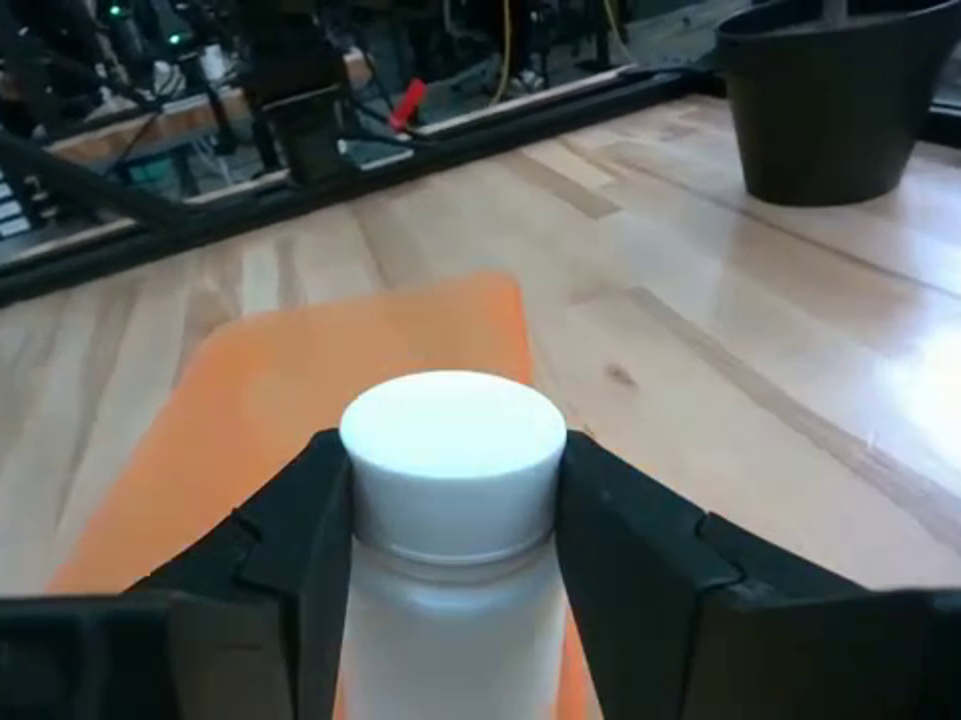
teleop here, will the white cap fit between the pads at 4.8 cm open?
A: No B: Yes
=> B
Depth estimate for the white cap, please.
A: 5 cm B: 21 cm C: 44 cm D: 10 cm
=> D
